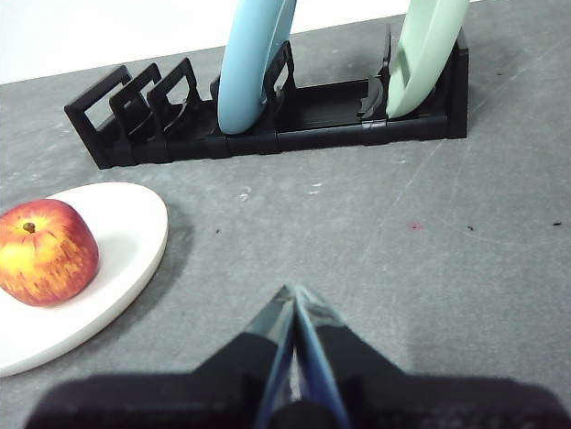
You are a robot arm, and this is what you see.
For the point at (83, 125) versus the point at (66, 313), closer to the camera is the point at (66, 313).
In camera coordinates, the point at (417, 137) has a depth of 15.0 inches.
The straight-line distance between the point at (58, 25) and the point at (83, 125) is 19.2 inches.
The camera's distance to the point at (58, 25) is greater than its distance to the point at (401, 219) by 19.7 inches.
